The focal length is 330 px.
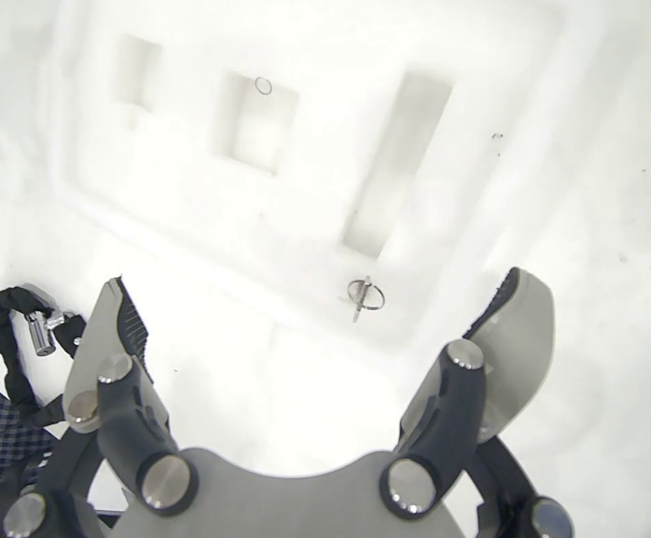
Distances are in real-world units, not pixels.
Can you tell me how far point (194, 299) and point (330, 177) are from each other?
0.17m

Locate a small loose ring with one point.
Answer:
(264,86)

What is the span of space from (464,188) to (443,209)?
1.4cm

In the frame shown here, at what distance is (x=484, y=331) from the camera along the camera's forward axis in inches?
3.45

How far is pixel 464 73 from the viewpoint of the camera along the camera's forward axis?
150mm

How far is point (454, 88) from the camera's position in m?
0.15

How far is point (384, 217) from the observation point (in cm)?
17.8

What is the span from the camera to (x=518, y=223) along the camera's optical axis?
7.10 inches

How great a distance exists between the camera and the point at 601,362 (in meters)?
0.19

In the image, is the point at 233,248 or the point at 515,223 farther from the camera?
the point at 233,248

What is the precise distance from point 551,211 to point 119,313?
0.21 m

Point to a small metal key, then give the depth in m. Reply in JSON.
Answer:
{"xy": [366, 299], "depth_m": 0.192}

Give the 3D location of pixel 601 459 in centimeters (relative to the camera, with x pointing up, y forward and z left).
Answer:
(-12.2, 20.7, -17.7)

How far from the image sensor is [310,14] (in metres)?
0.16

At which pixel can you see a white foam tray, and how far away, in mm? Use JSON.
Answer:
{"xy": [312, 10], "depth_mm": 161}

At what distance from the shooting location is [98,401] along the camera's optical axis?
0.07m

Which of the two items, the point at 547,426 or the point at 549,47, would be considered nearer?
the point at 549,47

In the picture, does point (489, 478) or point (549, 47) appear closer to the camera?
point (489, 478)

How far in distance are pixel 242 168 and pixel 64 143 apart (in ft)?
0.51

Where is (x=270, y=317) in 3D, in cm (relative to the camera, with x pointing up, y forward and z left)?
(-3.9, 25.5, 4.5)
